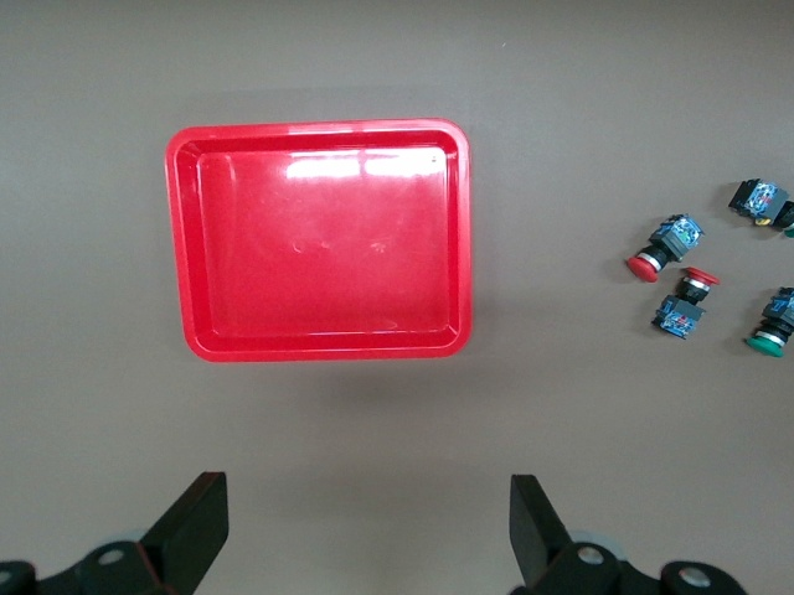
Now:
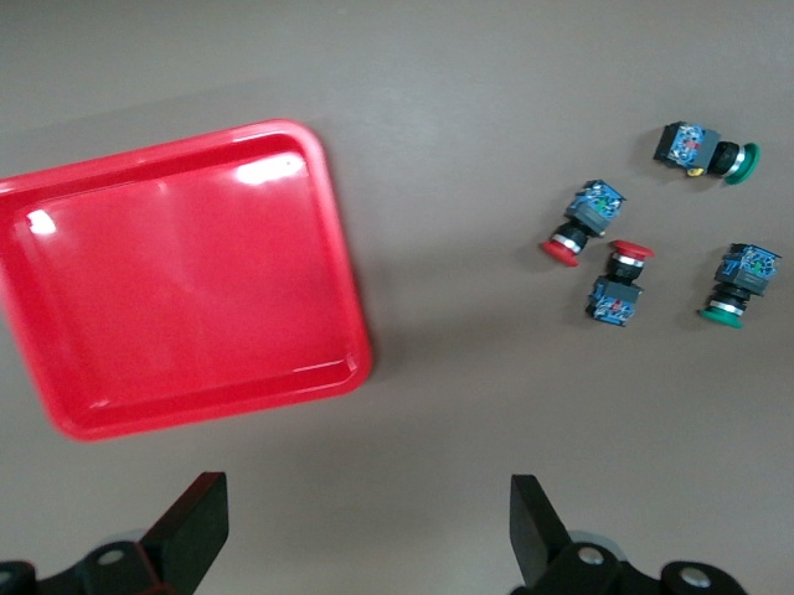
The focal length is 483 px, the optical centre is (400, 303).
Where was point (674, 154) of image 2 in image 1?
[749, 204]
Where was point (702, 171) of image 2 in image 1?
[769, 222]
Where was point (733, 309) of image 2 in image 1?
[777, 340]
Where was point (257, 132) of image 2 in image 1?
[420, 125]
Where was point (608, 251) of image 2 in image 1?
[680, 275]
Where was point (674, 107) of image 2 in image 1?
[752, 167]
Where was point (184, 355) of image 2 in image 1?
[307, 301]
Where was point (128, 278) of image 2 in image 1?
[277, 227]
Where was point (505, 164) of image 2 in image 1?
[609, 189]
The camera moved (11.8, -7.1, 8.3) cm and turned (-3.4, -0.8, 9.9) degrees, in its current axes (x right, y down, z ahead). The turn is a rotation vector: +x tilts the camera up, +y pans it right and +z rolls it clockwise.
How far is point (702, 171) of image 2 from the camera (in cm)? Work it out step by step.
Same point in image 1: (769, 222)
Lens distortion: small
Corrected for the turn = (769, 222) rotated by (3.4, 0.8, -9.9) degrees = (763, 126)
Shift in x = 763 - 702 = 61 px
Pixels from centre = 763 - 400 = 363 px
Depth = (focal length * move right - pixels from centre * move ahead) / shift = (483 * 11.8 - 363 * 8.3) / 61 = (5699.4 - 3012.9) / 61 = 2686.5 / 61 = 44.0 cm
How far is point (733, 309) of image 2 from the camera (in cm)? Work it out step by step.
Same point in image 1: (777, 340)
Lens distortion: small
Corrected for the turn = (777, 340) rotated by (3.4, 0.8, -9.9) degrees = (787, 245)
Shift in y = 245 - 309 = -64 px
Pixels from centre = 245 - 303 = -58 px
Depth = (focal length * move down - pixels from centre * move ahead) / shift = (483 * (-7.1) - (-58) * 8.3) / (-64) = (-3429.3 - (-481.4)) / (-64) = -2947.9 / (-64) = 46.1 cm
